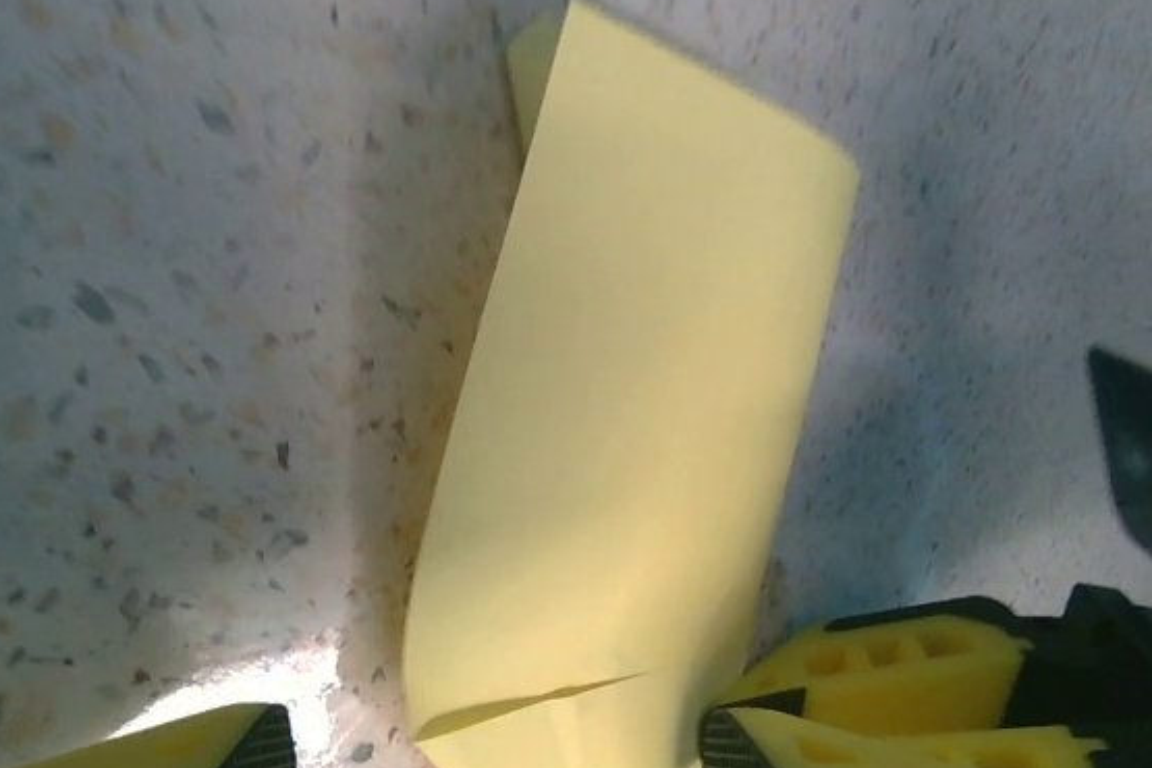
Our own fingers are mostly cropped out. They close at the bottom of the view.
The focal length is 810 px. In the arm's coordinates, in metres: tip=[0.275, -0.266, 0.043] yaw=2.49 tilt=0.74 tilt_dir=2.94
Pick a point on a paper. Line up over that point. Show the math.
Paper: at (654, 366)
Going straight down, the gripper lands at: (357, 649)
Error right in the picture ≈ 0.053 m
Error up in the picture ≈ 0.039 m
Picture right, in the arm's axes = (cos(yaw), sin(yaw)) = (cos(2.49), sin(2.49)) = (-0.795, 0.606)
Picture up, in the arm's axes = (-sin(yaw), cos(yaw)) = (-0.606, -0.795)
Move = error right × picture right + error up × picture up = 0.053 × (-0.795, 0.606) + 0.039 × (-0.606, -0.795) = (-0.066, 0.001) m
Goal = tip + move = (0.275, -0.266) + (-0.066, 0.001) = (0.209, -0.265) m
Length of the move = √((-0.066)² + 0.001²) = 0.066 m
Already lined up (within 0.02 m)? 0.066 ≥ 0.02, so no
